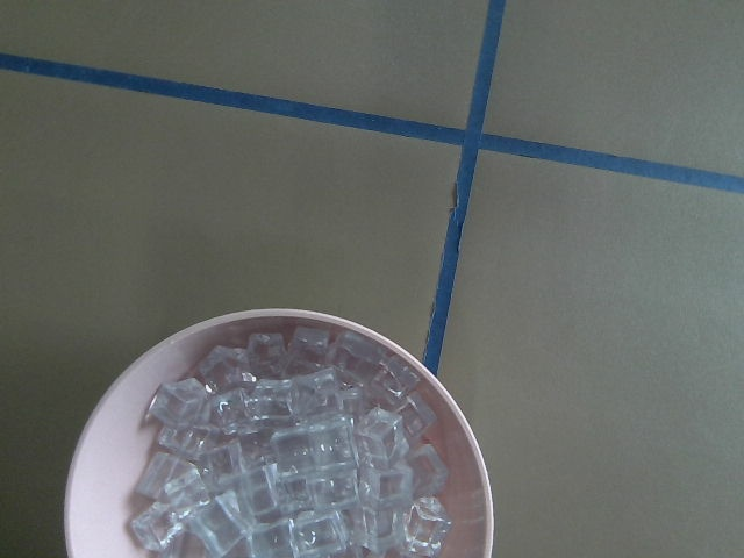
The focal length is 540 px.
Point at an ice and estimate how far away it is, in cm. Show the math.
Position in the image: (427, 522)
Opposite edges: (407, 517), (446, 534)
Size in pixels = sqrt((446 - 407)^2 + (534 - 517)^2) = 43 px
True size ≈ 2.3 cm
Depth = focal length * true size / size in pixels = 540 * 2.3 / 43 = 28.9 cm
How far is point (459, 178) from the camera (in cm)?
34.4
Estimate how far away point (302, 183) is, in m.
0.346
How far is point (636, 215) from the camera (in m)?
0.342
